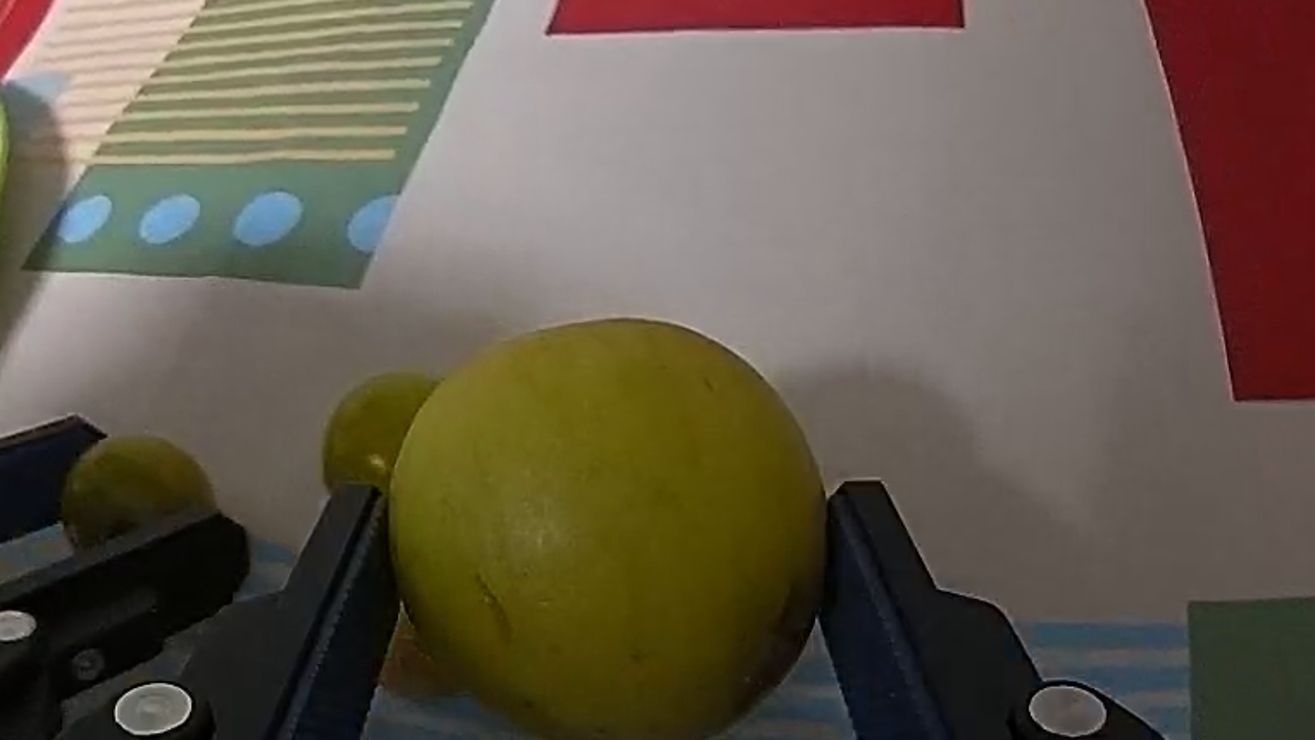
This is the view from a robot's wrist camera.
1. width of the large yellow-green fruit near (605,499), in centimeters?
4.5 cm
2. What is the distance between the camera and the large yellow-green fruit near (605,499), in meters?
0.098 m
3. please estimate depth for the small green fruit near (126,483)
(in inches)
6.4 in
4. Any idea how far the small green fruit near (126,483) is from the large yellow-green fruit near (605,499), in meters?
0.105 m
